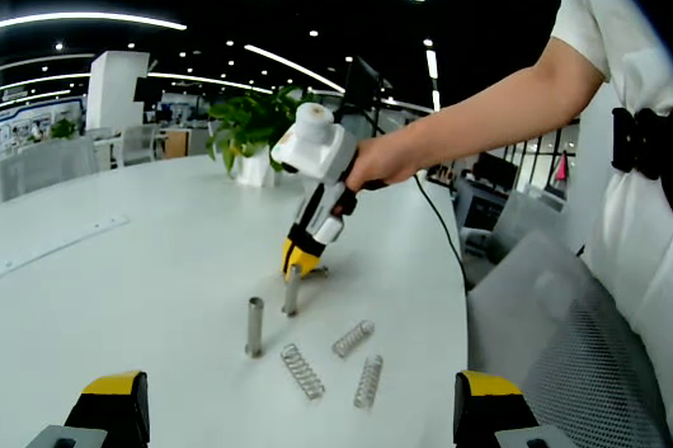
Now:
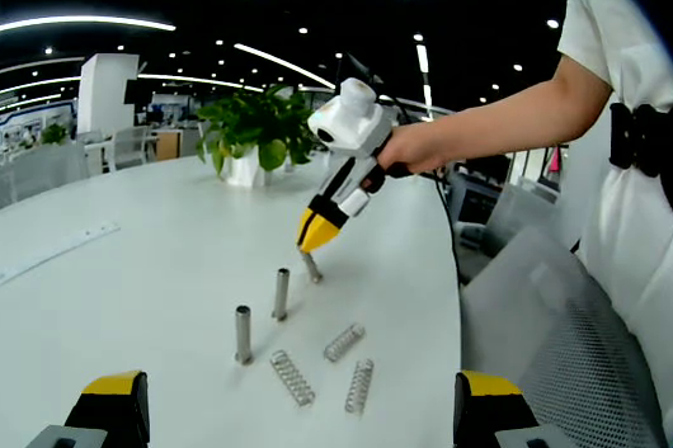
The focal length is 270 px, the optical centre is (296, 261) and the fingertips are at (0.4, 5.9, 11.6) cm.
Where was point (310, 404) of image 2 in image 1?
[319, 398]
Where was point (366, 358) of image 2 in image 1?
[375, 354]
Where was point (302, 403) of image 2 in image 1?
[311, 397]
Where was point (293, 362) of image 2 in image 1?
[303, 356]
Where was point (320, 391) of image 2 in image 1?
[329, 386]
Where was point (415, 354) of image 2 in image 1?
[423, 352]
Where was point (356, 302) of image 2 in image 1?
[364, 300]
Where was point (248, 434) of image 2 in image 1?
[256, 428]
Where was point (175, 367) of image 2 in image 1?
[182, 362]
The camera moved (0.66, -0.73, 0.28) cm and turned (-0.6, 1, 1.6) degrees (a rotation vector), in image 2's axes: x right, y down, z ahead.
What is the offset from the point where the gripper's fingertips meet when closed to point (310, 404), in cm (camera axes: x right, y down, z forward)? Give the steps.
Match in image 1: (319, 398)
Lens distortion: too large to triangulate
Depth by eye ≈ 19.2 cm
Right of the camera ≈ 1.1 cm
Down from the camera ≈ 11.3 cm
From the fingertips = (right, down, depth) − fingertips = (1.1, 11.3, 19.2) − (0.4, 5.9, 11.6) = (0.7, 5.4, 7.6) cm
Between the fingers? no
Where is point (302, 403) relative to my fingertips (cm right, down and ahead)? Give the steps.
Match in image 1: (311, 397)
Lens distortion: too large to triangulate
Depth by eye ≈ 19.2 cm
Right of the camera ≈ 0.5 cm
Down from the camera ≈ 11.3 cm
From the fingertips = (right, down, depth) − fingertips = (0.5, 11.3, 19.2) − (0.4, 5.9, 11.6) = (0.1, 5.4, 7.6) cm
Between the fingers? no
